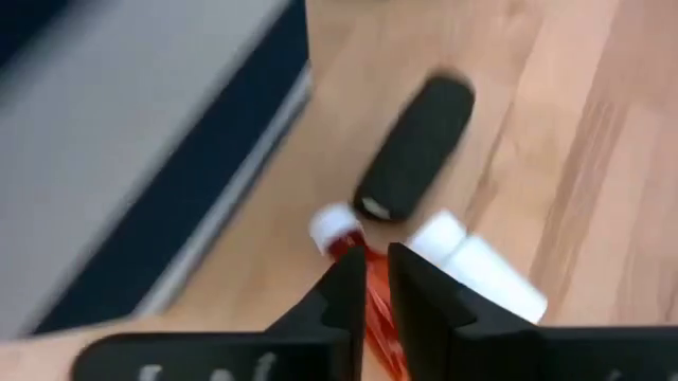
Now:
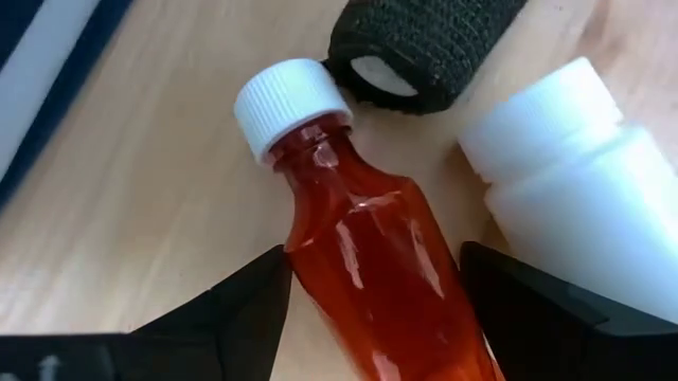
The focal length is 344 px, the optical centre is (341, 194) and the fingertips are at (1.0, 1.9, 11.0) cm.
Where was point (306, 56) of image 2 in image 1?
[343, 199]
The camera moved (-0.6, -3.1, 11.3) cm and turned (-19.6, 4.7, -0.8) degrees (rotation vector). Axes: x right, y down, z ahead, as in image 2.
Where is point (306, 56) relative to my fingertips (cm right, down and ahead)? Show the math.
In image 1: (343, 199)
Lens distortion: small
With the camera's turn undone = (343, 199) rotated by (19.6, -4.7, 0.8) degrees = (315, 77)
Parallax in y = 77 − 56 = 21 px
Pixels from centre = 77 − 194 = -117 px
Depth = (focal length × move down − pixels from centre × move ahead) ÷ parallax = (344 × (-3.1) − (-117) × 11.3) ÷ 21 = (-1066.4 − (-1322.1)) ÷ 21 = 255.7 ÷ 21 = 12.2 cm
Right of the camera = (x − centre x) × depth ÷ focal length = (306 − 341) × 12.2 ÷ 344 = -1.2 cm
Down from the camera = (y − centre y) × depth ÷ focal length = (56 − 194) × 12.2 ÷ 344 = -4.9 cm
Offset = (right, down, depth) − fingertips = (-1.2, -4.9, 12.2) − (1.0, 1.9, 11.0) = (-2.2, -6.8, 1.2) cm
Between the fingers? no
